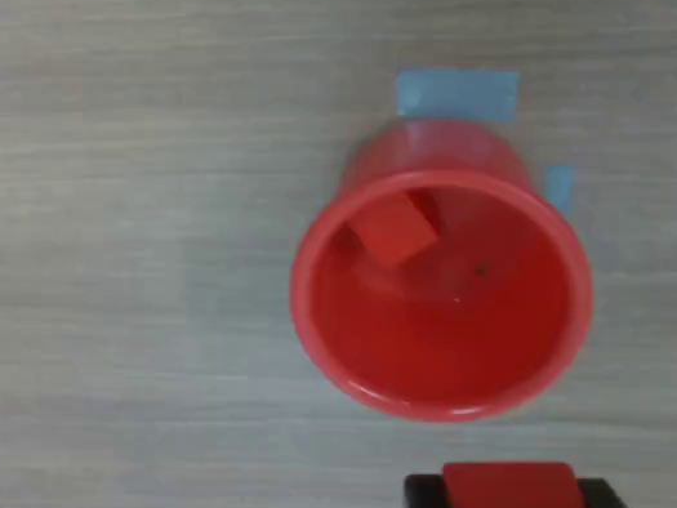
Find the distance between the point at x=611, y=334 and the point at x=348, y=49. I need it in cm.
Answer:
16.3 cm or so.
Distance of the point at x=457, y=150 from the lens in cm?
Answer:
Around 25.8 cm.
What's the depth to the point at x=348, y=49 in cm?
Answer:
That's 28.8 cm.
